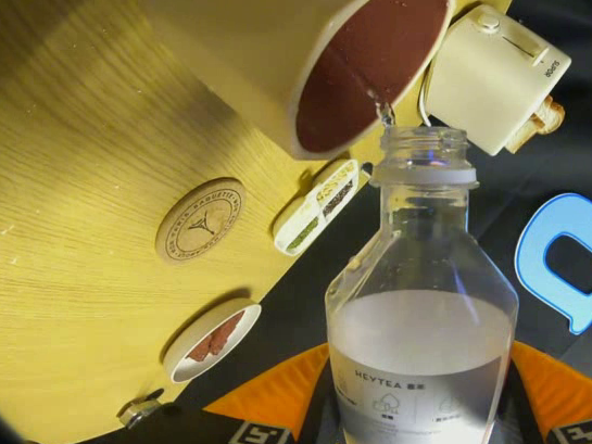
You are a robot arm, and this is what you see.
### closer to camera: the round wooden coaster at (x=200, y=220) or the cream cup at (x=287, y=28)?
cream cup

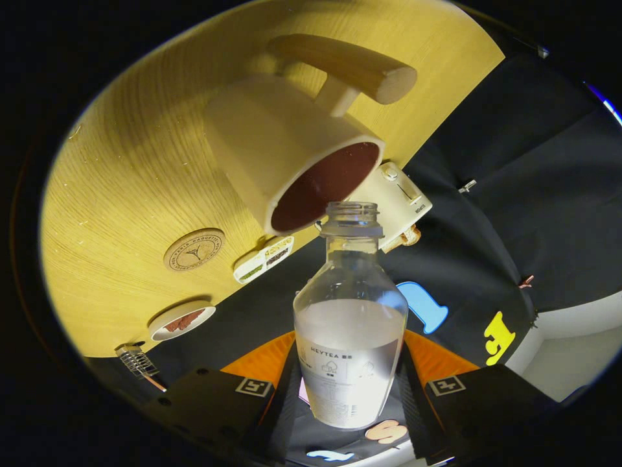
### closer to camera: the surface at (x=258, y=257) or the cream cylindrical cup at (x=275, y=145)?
cream cylindrical cup at (x=275, y=145)

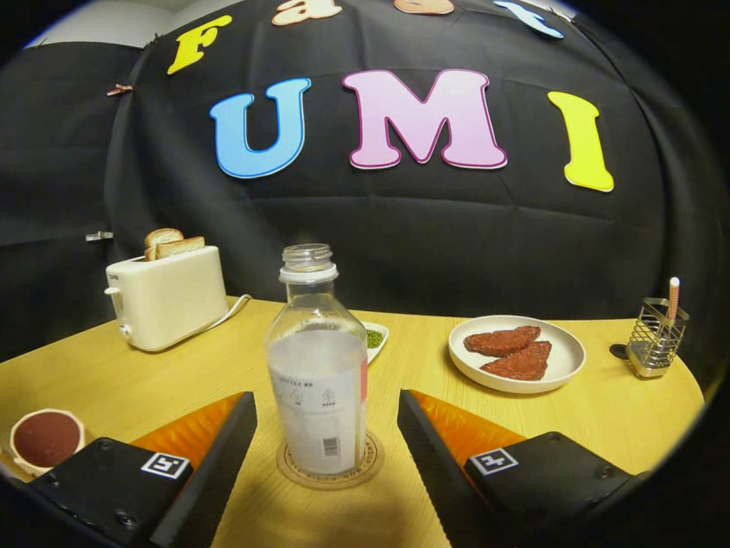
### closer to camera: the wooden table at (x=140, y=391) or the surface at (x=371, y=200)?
wooden table at (x=140, y=391)

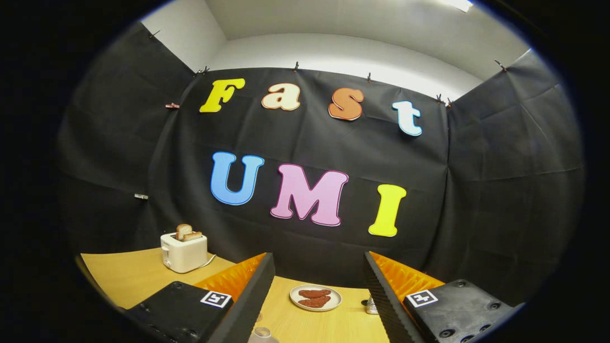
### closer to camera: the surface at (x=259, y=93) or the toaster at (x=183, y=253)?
toaster at (x=183, y=253)

